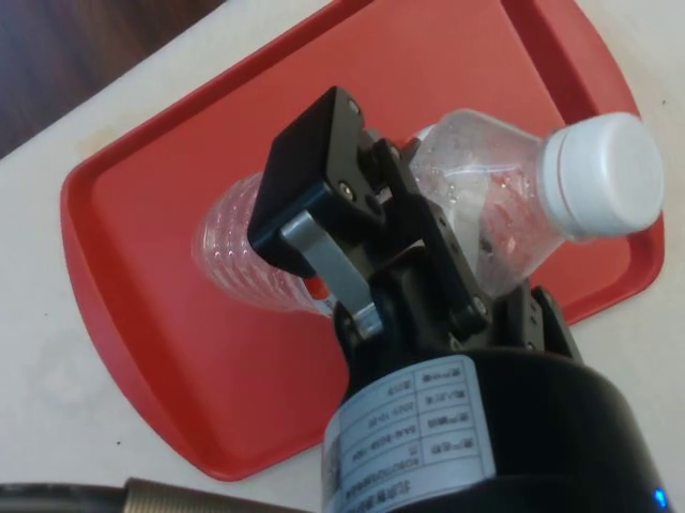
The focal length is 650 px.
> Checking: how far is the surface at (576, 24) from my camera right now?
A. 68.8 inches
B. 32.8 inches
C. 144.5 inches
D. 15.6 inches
D.
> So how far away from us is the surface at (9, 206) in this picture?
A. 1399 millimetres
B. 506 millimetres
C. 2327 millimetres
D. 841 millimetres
B.
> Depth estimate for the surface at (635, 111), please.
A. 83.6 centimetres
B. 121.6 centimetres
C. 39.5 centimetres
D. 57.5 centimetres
C.
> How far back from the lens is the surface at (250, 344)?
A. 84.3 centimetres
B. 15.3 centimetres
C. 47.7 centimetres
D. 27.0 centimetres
C.
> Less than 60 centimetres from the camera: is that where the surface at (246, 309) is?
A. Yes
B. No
A.
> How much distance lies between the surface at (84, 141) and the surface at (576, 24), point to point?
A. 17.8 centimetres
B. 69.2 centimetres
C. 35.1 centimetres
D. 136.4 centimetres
C.
